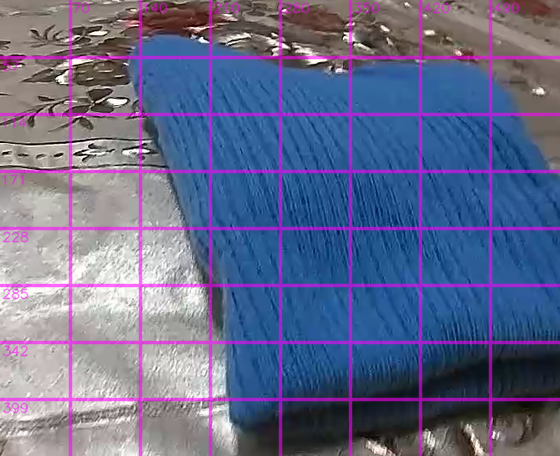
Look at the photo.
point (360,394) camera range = 7.2 inches
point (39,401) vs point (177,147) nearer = point (39,401)
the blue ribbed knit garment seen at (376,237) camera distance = 8.6 inches
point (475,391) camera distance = 8.0 inches
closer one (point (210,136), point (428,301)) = point (428,301)
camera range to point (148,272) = 9.7 inches
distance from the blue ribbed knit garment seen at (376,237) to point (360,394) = 2.4 inches
